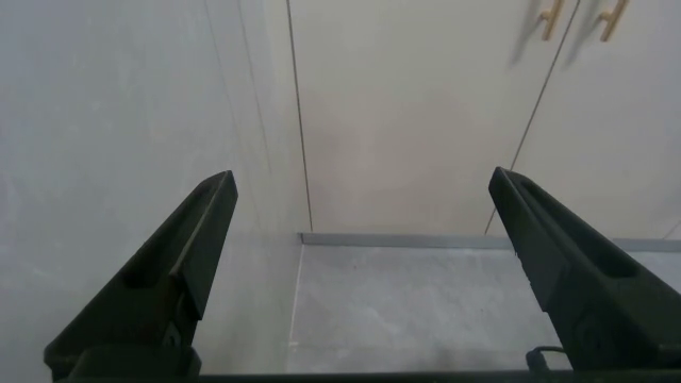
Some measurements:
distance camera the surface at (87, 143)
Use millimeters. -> 163 mm.
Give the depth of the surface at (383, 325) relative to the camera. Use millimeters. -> That's 758 mm.
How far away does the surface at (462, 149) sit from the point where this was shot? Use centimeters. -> Somewhere near 62.9 cm.
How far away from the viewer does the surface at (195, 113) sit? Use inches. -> 10.4 in from the camera.
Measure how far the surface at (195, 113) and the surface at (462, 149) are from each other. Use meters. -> Close to 0.494 m.
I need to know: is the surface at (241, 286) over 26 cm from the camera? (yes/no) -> yes
